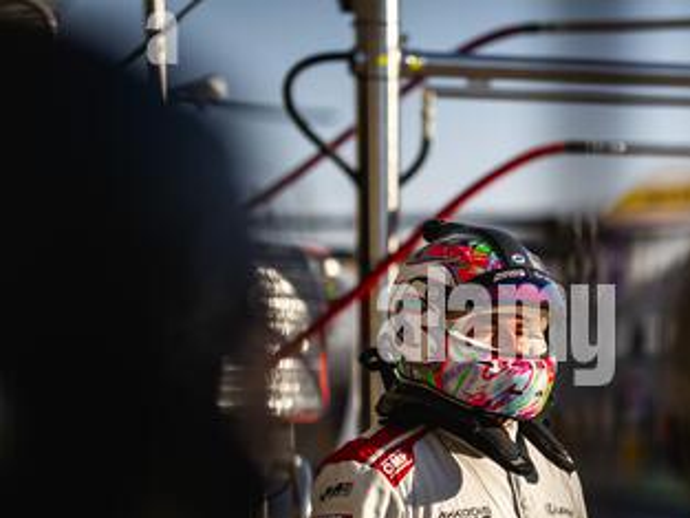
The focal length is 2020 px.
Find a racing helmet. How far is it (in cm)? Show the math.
Pixel: (475, 320)
Edges: (428, 221), (521, 417)
Size in the image = sqrt((521 - 428)**2 + (417 - 221)**2) = 217 px
Physical size ~ 35.4 cm
Depth = focal length * physical size / size in the image = 2020 * 35.4 / 217 = 329.5 cm
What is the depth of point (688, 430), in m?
2.042
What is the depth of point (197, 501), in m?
2.421
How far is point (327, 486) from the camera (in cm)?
313.3
